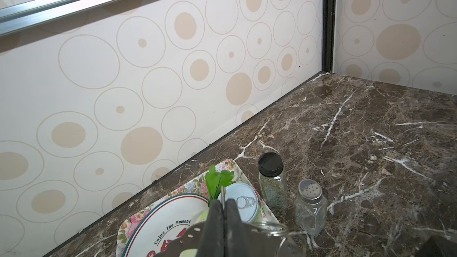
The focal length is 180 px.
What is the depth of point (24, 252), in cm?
40.9
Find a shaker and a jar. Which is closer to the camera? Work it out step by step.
Shaker: pixel (311, 205), depth ≈ 26.2 cm
Jar: pixel (271, 180), depth ≈ 30.4 cm
Compare the depths: 26.2 < 30.4
Closer: shaker
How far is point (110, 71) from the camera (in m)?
0.395
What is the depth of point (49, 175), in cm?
39.4
